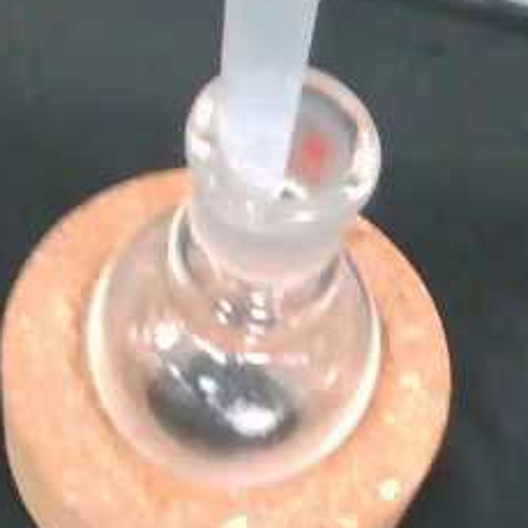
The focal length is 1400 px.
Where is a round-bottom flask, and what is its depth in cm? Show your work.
Position in the image: (231, 314)
Edge pixels: (100, 280), (360, 280)
Apparent size = 360 − 100 = 260 px
Actual size ≈ 4.3 cm
Distance from the camera = focal length × actual size ÷ apparent size = 1400 × 4.3 ÷ 260 = 23.2 cm
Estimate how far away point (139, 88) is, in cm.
30.0
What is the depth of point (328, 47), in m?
0.32
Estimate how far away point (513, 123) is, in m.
0.32
